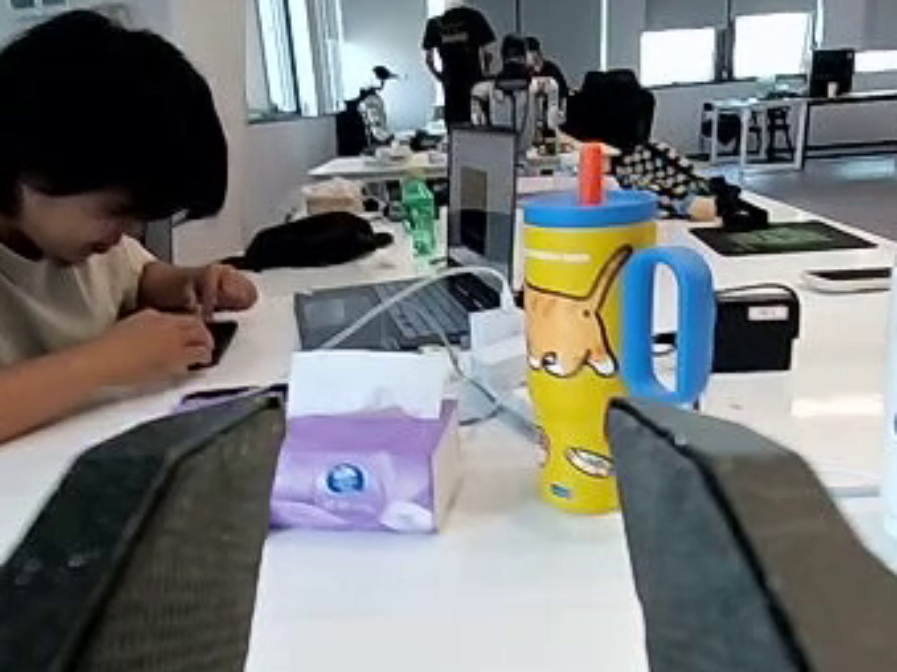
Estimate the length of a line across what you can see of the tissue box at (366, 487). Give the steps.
Real span ≈ 7.5 cm
Edges: (366, 414), (366, 530)
Span in pixels = 530 - 414 = 116 px
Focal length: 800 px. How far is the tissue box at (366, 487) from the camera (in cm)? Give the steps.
Distance from the camera = focal length × real span / span in pixels = 800 × 7.5 / 116 = 51.7 cm
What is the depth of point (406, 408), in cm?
53.2
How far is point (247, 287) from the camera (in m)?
1.005
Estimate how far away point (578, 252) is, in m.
0.469
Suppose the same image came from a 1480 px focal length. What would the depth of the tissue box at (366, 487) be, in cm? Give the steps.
Distance from the camera = focal length × real span / span in pixels = 1480 × 7.5 / 116 = 95.7 cm
